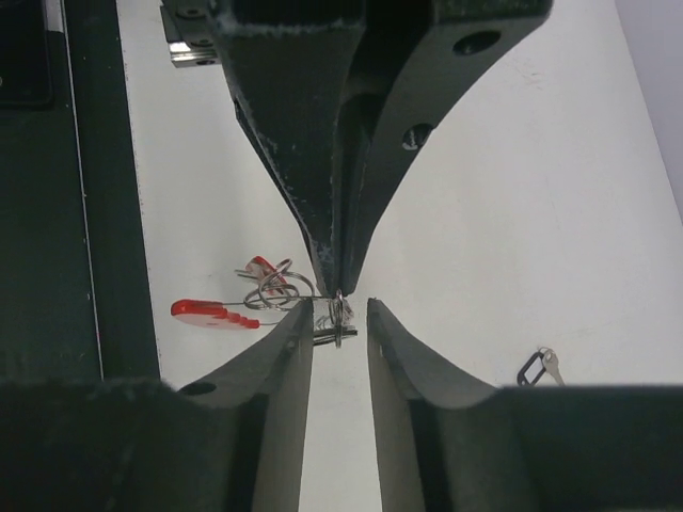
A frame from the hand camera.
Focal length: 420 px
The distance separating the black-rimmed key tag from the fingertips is 36 cm.
